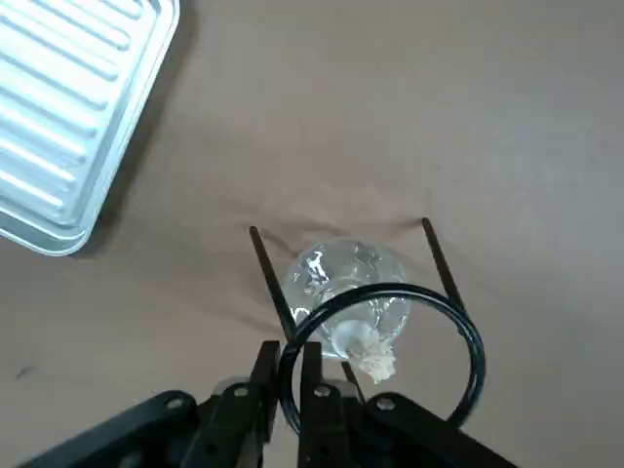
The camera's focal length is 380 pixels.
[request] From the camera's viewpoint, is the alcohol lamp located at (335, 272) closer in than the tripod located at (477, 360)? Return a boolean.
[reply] False
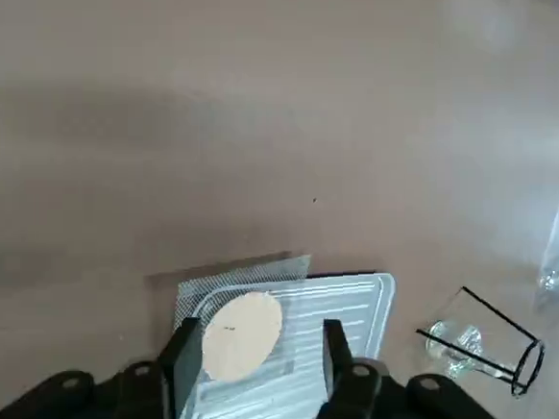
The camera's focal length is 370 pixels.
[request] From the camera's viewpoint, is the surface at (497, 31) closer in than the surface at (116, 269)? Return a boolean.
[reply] False
